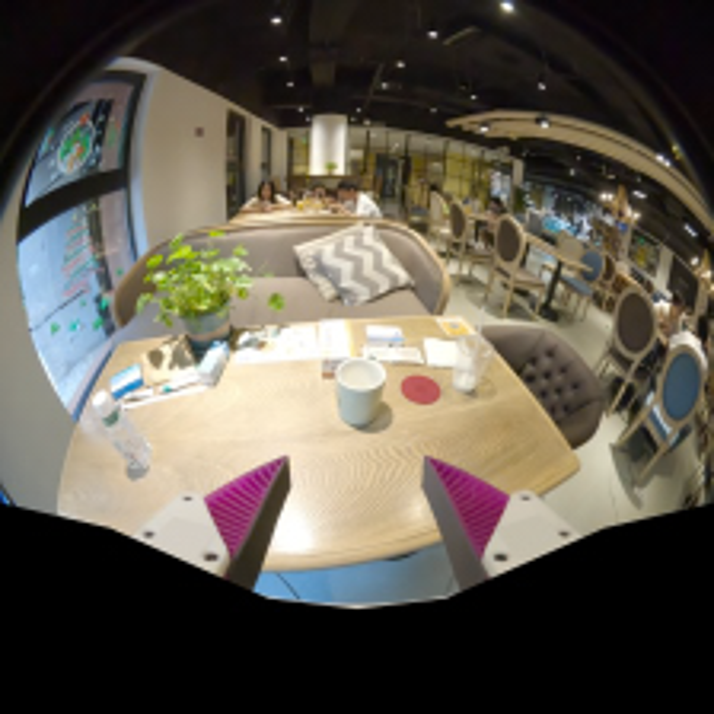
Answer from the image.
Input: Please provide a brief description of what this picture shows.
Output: The picture shows a gripper with two magenta-lined jaws facing a wooden table with a cup, a plant and other items in a restaurant or café, with seated people in the background.
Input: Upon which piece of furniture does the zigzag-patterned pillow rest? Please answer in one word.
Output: Sofa
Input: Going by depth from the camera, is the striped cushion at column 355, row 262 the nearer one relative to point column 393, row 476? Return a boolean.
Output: False
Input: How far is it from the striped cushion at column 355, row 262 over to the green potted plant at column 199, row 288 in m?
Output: Around 0.944 m
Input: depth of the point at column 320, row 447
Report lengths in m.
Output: Around 0.461 m
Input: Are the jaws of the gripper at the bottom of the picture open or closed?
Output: The jaws of the gripper are open.
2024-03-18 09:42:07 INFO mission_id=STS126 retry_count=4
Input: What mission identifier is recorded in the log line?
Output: STS126
